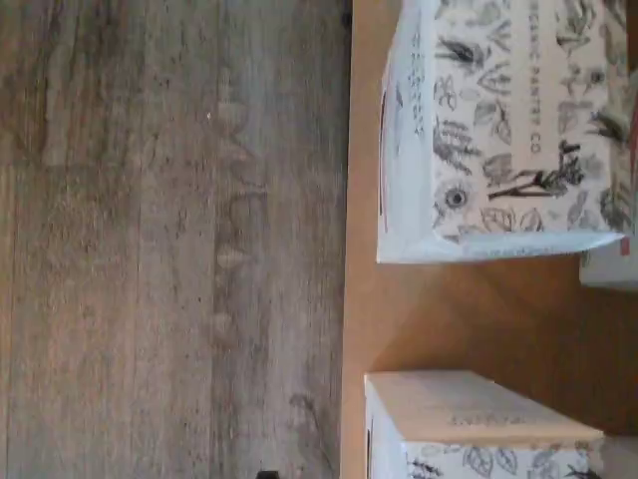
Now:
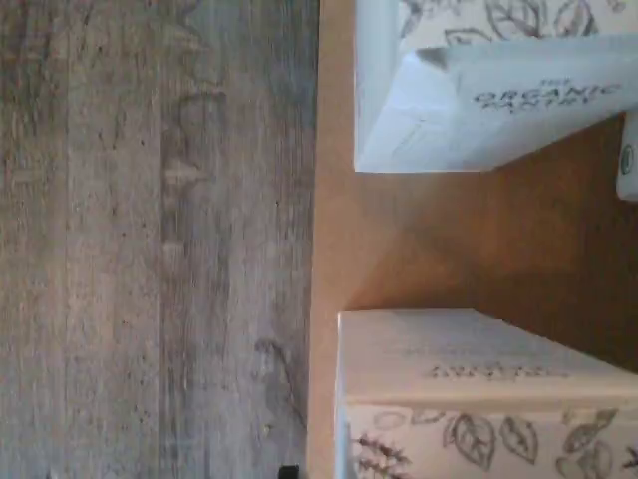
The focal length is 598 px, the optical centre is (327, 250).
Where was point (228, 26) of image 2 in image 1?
[270, 141]
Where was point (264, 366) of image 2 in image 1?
[297, 417]
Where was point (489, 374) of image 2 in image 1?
[488, 422]
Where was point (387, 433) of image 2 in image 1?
[429, 458]
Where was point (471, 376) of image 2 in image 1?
[477, 424]
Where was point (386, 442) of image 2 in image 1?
[429, 463]
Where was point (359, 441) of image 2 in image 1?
[413, 463]
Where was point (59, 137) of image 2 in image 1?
[132, 228]
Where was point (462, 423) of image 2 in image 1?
[473, 452]
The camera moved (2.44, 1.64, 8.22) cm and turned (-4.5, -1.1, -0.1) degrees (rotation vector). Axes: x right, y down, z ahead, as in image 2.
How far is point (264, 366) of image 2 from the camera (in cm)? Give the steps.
Match in image 1: (297, 417)
Lens distortion: small
Without the rotation = (297, 417) rotated by (4.5, 1.1, 0.1) degrees = (309, 367)
Shift in x = 309 - 264 = 45 px
Pixels from centre = 309 - 327 = -18 px
Depth = (focal length * move right - pixels from centre * move ahead) / shift = (598 * 2.44 - (-18) * 8.22) / 45 = (1459.12 - (-147.96)) / 45 = 1607.08 / 45 = 35.7 cm
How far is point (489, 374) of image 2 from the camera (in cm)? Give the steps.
Match in image 1: (488, 422)
Lens distortion: small
Without the rotation = (488, 422) rotated by (4.5, 1.1, 0.1) degrees = (497, 373)
Shift in x = 497 - 489 = 8 px, too small to triangulate
Estimated depth ~ 12.7 cm
